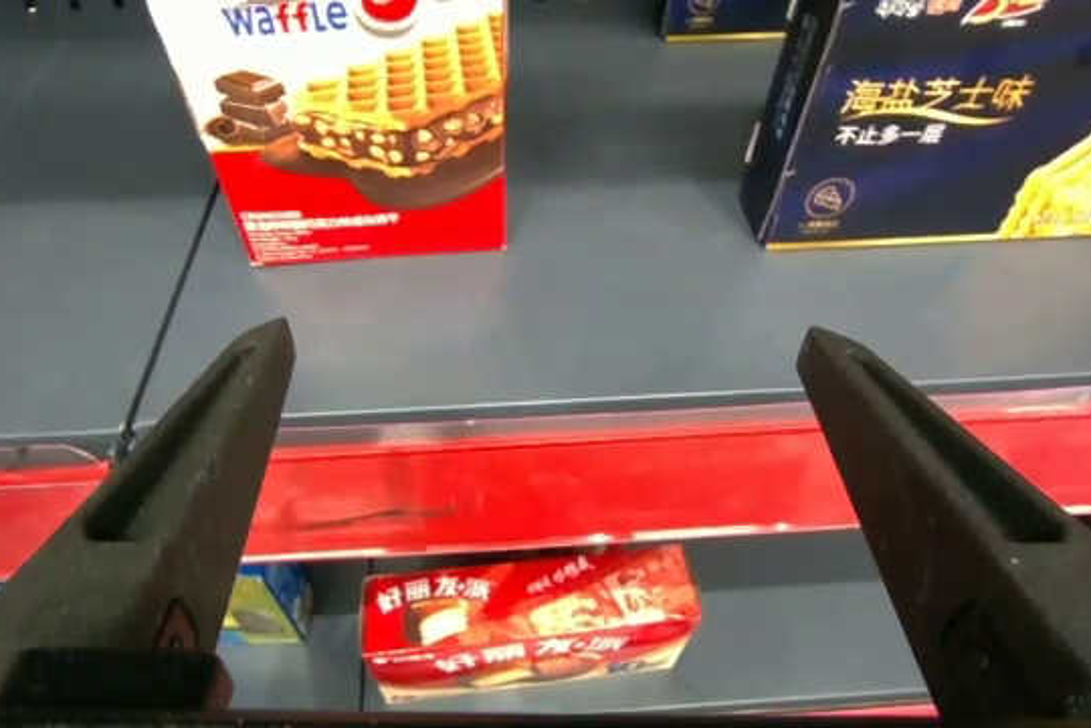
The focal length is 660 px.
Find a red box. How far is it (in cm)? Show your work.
Location: (530, 617)
Edges: (360, 641), (699, 603)
Size in pixels = √((699 − 360)² + (641 − 603)²) = 341 px
True size ≈ 24.1 cm
Distance = focal length × true size / size in pixels = 660 × 24.1 / 341 = 46.6 cm
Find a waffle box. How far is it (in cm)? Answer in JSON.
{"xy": [356, 122], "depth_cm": 21.3}
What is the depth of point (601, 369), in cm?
22.1
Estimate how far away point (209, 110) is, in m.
0.20
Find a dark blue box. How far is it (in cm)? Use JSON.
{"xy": [952, 122], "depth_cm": 21.8}
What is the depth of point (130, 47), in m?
0.36
